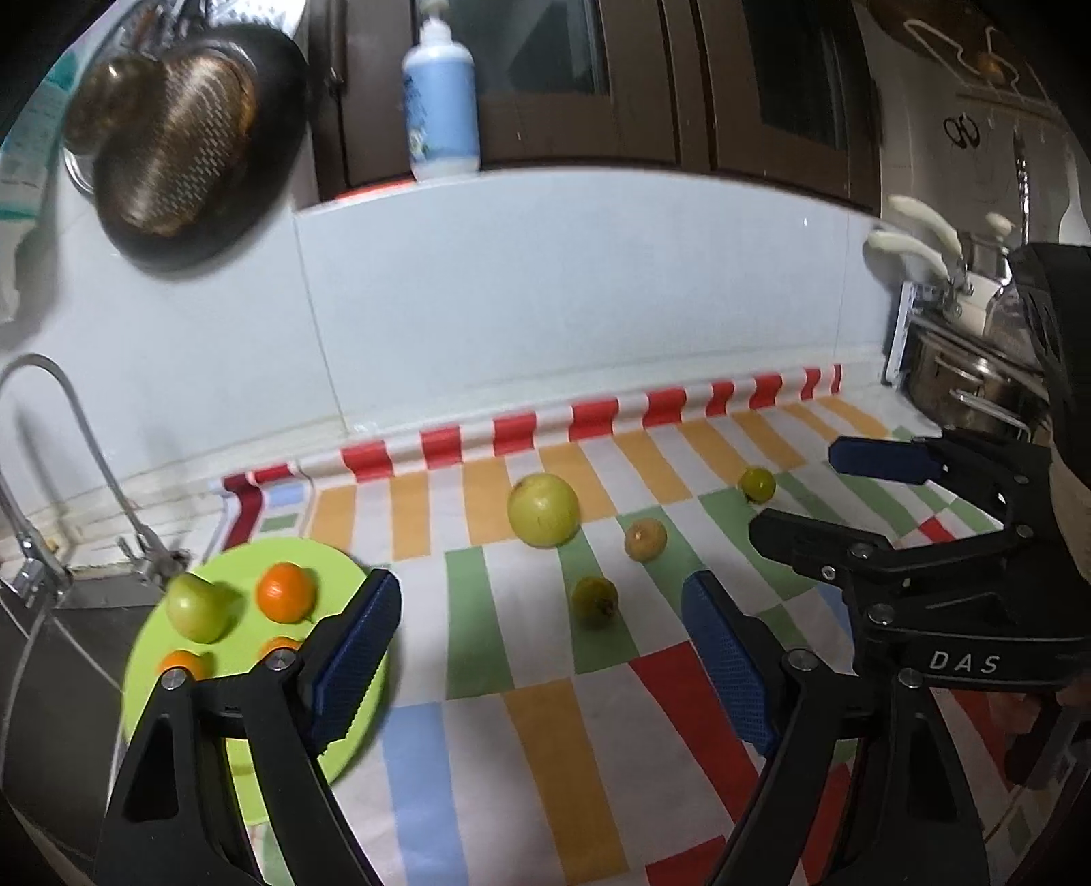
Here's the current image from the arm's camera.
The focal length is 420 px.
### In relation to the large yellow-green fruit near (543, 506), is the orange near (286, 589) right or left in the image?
Left.

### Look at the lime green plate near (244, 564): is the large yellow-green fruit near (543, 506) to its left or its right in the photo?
Right.

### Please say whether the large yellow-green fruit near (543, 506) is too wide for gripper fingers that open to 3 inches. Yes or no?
No.

